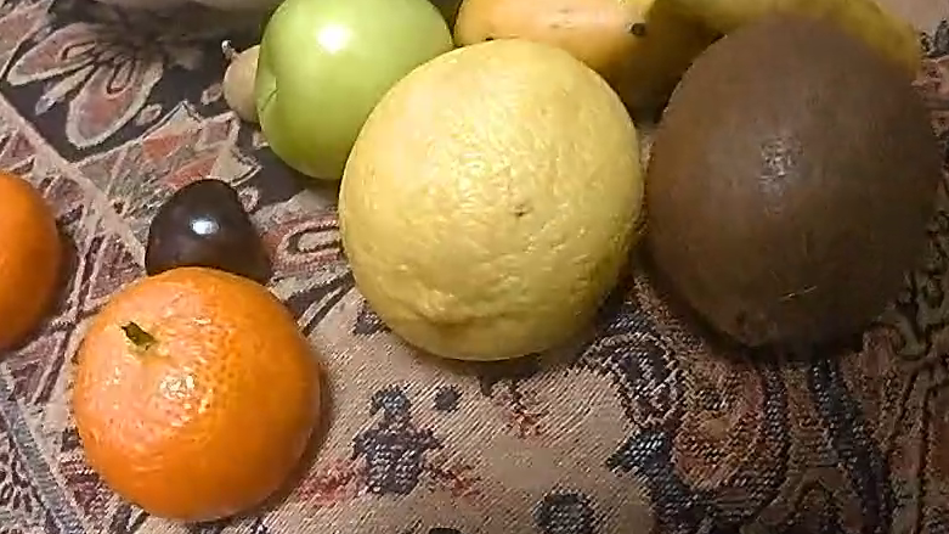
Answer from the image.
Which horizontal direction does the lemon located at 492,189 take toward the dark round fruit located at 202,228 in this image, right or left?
left

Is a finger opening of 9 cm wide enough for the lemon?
Yes

